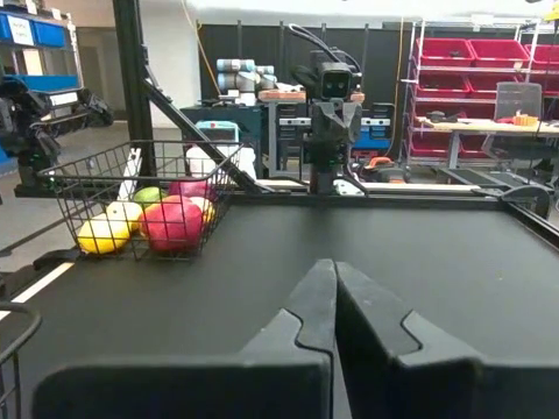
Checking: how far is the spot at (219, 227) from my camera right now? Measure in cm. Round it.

approx. 65 cm

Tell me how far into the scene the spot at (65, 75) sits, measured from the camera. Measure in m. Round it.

approx. 4.24 m

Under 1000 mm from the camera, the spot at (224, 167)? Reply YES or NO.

YES

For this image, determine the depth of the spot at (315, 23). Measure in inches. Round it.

approx. 162 in

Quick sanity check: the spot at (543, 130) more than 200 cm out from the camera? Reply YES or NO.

YES

